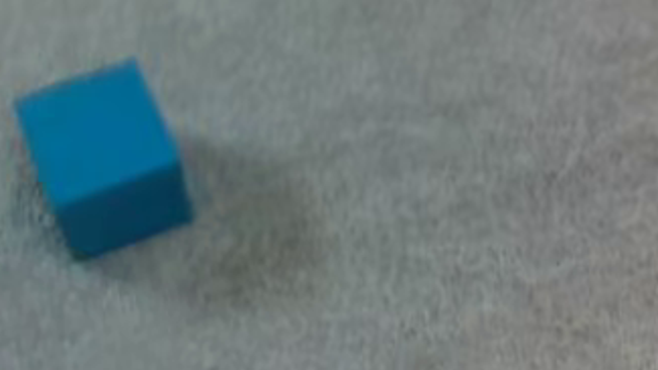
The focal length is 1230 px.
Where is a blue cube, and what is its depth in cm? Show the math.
Position in the image: (104, 158)
Edge pixels: (76, 77), (136, 241)
Apparent size = sqrt((136 - 76)^2 + (241 - 77)^2) = 175 px
True size ≈ 5.0 cm
Distance from the camera = focal length * true size / apparent size = 1230 * 5.0 / 175 = 35.1 cm
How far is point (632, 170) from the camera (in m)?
0.363
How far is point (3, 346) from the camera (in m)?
0.351
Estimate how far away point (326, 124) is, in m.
0.378
